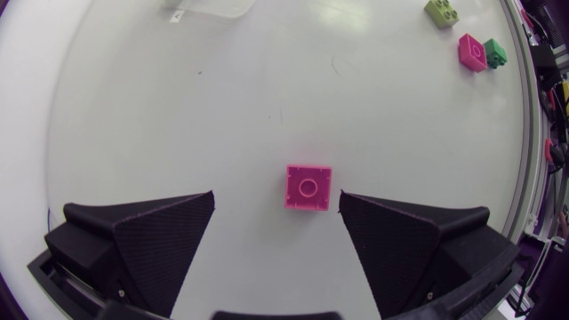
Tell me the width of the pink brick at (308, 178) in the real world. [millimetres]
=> 31mm
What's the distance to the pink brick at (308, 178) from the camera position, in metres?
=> 0.139m
